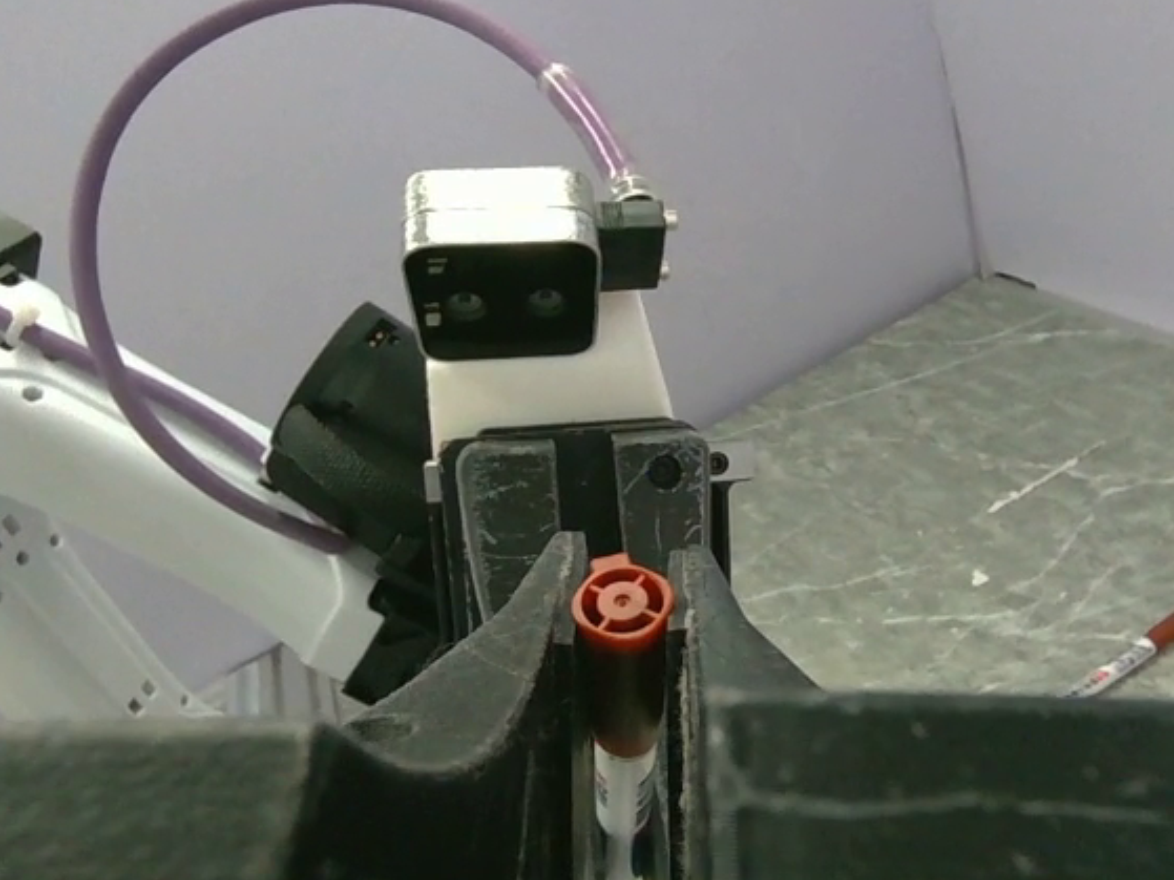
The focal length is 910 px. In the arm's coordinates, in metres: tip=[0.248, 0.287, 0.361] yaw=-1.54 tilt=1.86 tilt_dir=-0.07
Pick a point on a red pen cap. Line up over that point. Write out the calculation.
Red pen cap: pixel (622, 633)
Where the gripper would land: below the image
Error right in the image ≈ 0.005 m
Error up in the image ≈ -0.033 m (as if seen from straight overhead; perspective puts the point's pixel above the landing spot)
Image right, in the arm's axes = (cos(yaw), sin(yaw)) = (cos(-1.54), sin(-1.54)) = (0.031, -1.000)
Image up, in the arm's axes = (-sin(yaw), cos(yaw)) = (1.000, 0.031)
Move = error right × image right + error up × image up = 0.005 × (0.031, -1.000) + (-0.033) × (1.000, 0.031) = (-0.033, -0.006) m
Goal = tip + move = (0.248, 0.287) + (-0.033, -0.006) = (0.215, 0.281) m
Length of the move = √((-0.033)² + (-0.006)²) = 0.034 m
Lined up before the move (within 0.02 m)? 0.034 ≥ 0.02, so no
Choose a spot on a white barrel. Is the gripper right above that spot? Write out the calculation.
White barrel: pixel (618, 786)
Where the gripper would land: below the image
Error right in the image ≈ -0.017 m
Error up in the image ≈ -0.011 m (as if seen from straight overhead; perspective puts the point's pixel above the landing spot)
Image right, in the arm's axes = (cos(yaw), sin(yaw)) = (cos(-1.54), sin(-1.54)) = (0.031, -1.000)
Image up, in the arm's axes = (-sin(yaw), cos(yaw)) = (1.000, 0.031)
Move = error right × image right + error up × image up = -0.017 × (0.031, -1.000) + (-0.011) × (1.000, 0.031) = (-0.012, 0.017) m
Goal = tip + move = (0.248, 0.287) + (-0.012, 0.017) = (0.236, 0.304) m
Length of the move = √((-0.012)² + 0.017²) = 0.021 m
Lined up (within 0.02 m)? 0.021 ≥ 0.02, so no
